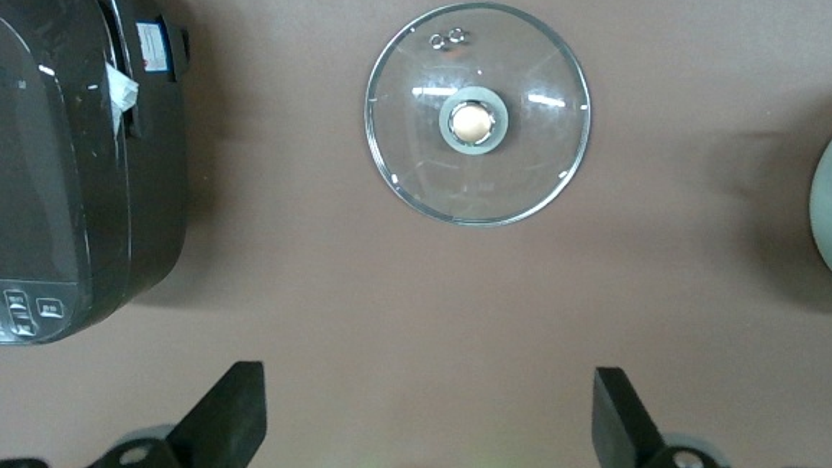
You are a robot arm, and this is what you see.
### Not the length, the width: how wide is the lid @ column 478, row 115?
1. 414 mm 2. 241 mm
2

